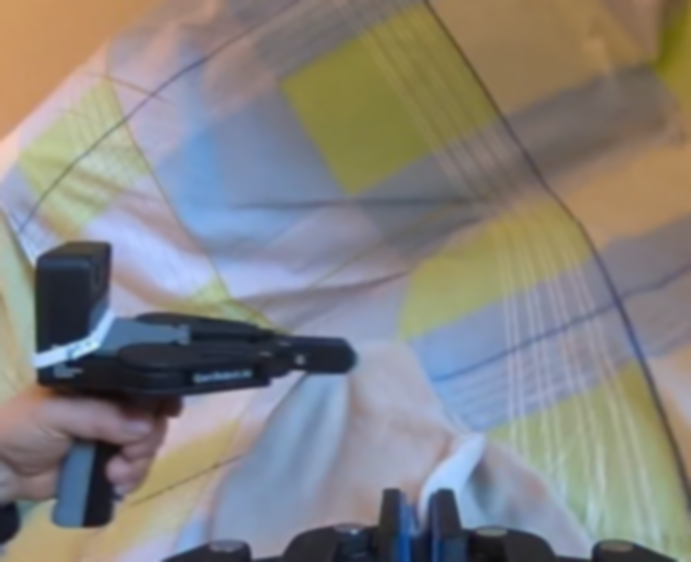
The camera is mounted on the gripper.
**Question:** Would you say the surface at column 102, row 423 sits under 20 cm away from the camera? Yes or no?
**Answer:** No.

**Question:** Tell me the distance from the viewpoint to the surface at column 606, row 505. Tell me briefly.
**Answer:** Close to 19.2 cm.

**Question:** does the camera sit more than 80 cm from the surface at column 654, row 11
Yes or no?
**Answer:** No.

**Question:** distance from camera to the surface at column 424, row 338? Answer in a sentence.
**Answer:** The depth is 43.4 cm.

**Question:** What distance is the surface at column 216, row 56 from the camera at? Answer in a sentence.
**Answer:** The surface at column 216, row 56 sits about 57.6 cm away.

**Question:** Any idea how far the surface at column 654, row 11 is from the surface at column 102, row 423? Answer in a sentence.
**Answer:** It comes to 57.8 cm.

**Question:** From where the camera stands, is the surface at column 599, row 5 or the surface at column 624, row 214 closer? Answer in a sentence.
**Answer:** That's the surface at column 624, row 214.

